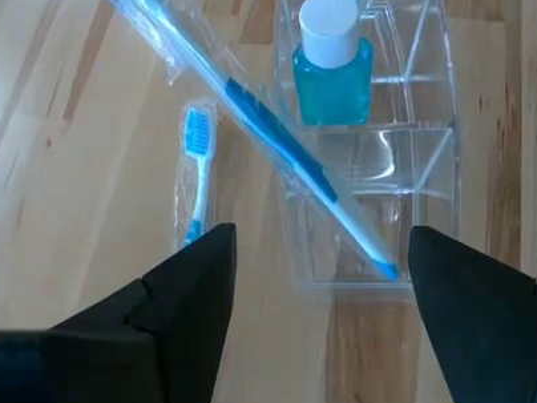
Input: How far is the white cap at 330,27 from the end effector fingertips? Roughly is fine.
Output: 3 inches.
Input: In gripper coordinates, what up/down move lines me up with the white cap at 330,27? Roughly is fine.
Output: Up 2 inches.
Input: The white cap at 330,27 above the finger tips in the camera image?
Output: Yes.
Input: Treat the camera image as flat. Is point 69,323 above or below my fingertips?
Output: Below.
